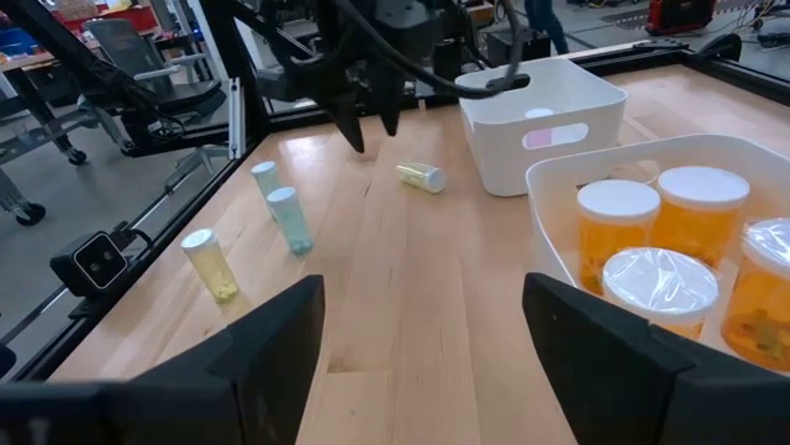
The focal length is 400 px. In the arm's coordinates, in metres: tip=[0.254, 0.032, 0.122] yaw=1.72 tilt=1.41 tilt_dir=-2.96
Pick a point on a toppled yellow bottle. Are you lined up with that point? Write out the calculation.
Toppled yellow bottle: at (421, 177)
Spot straight below the gripper: below the image
Gap right in the image: about -0.005 m
Gap up in the image: about 0.326 m
Image right, in the arm's axes = (cos(yaw), sin(yaw)) = (cos(1.72), sin(1.72)) = (-0.149, 0.989)
Image up, in the arm's axes = (-sin(yaw), cos(yaw)) = (-0.989, -0.149)
Move = gap right * image right + gap up * image up = -0.005 * (-0.149, 0.989) + 0.326 * (-0.989, -0.149) = (-0.322, -0.054) m
Target = tip + move = (0.254, 0.032) + (-0.322, -0.054) = (-0.068, -0.022) m
Length of the move = sqrt((-0.322)^2 + (-0.054)^2) = 0.326 m
Lined up (within 0.02 m)? 0.326 >= 0.02, so no
